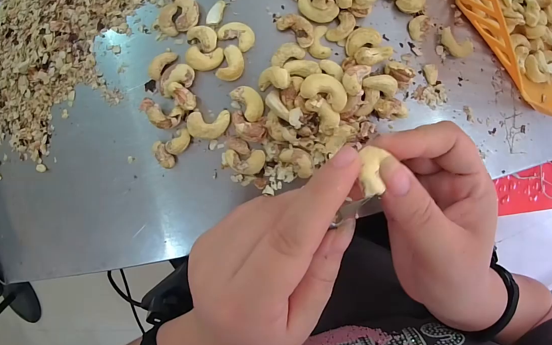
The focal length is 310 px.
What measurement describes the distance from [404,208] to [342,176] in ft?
0.11

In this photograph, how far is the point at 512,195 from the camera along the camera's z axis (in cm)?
43.5

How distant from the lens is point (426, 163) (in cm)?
14.3

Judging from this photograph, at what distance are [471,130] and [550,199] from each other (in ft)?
1.48

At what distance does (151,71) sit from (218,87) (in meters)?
0.05

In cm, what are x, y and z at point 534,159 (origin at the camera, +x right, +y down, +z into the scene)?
(23.3, -1.3, 21.1)

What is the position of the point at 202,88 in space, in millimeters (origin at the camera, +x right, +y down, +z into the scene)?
(-53, -60, 211)

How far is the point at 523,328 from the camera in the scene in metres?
0.17

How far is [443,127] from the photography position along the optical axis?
0.13 metres

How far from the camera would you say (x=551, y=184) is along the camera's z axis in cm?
42.1

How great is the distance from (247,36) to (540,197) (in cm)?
59.2

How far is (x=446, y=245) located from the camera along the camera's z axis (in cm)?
11.9

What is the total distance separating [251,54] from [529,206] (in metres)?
0.57

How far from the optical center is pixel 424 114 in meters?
0.21

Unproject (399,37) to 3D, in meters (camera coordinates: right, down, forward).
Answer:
(0.087, -0.099, 0.197)

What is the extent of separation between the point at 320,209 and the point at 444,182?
74mm

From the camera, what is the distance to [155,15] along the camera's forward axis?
7.85 inches

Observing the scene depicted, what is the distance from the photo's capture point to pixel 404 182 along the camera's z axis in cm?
12.0
